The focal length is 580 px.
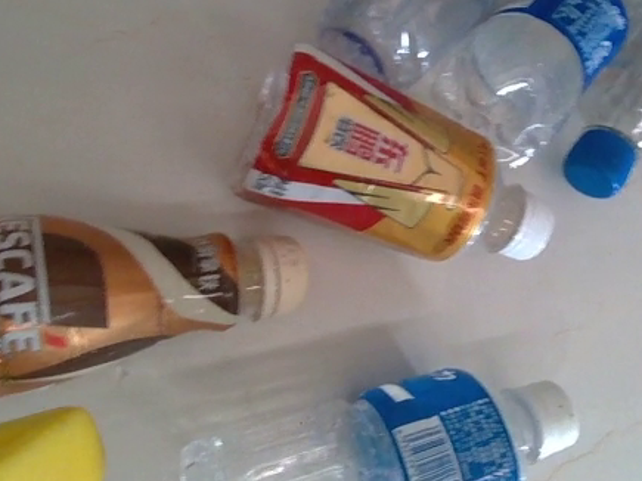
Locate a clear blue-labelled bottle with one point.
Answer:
[409,465]

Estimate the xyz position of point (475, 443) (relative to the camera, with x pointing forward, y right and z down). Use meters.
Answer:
(0.209, 0.057, 0.074)

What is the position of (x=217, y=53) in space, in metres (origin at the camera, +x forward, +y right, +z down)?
(0.247, -0.043, -0.079)

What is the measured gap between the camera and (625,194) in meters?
0.306

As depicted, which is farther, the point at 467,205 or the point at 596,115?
the point at 596,115

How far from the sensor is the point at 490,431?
0.697ft

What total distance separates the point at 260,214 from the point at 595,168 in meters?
0.155

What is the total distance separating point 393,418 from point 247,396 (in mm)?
66

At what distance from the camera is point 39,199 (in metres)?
0.228

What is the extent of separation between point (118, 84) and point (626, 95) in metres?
0.224

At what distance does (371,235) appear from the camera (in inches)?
8.79

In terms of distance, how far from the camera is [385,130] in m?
0.206

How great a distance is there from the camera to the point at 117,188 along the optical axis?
236mm

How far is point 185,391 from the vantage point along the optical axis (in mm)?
241

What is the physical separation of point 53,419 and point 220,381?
0.158 m

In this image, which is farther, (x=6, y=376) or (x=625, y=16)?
(x=625, y=16)

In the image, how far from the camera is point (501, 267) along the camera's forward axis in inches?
11.13
